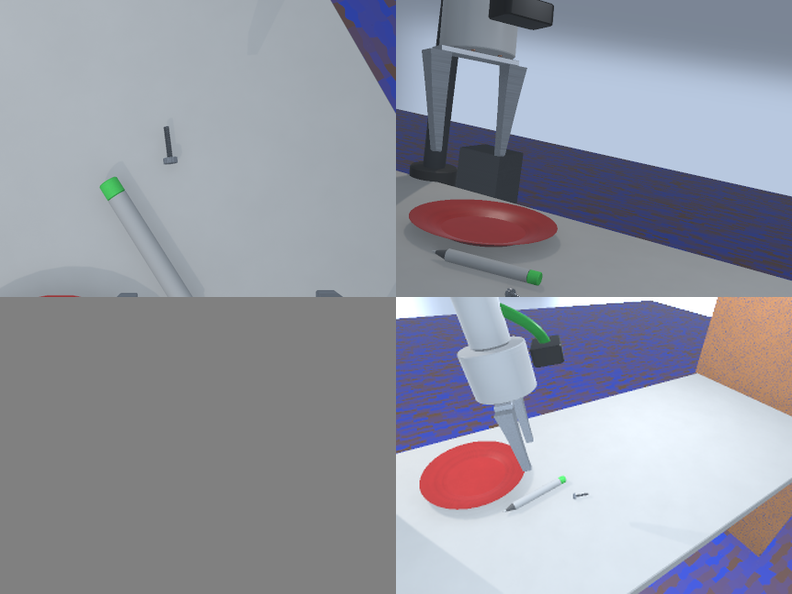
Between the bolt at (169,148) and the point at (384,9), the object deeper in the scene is the point at (384,9).
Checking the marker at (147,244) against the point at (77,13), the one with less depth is the marker at (147,244).
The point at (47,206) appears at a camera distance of 28.1 cm.
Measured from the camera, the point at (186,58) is 31.0 cm away.
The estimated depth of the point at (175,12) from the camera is 31.6 cm.
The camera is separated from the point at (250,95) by 30.7 cm.
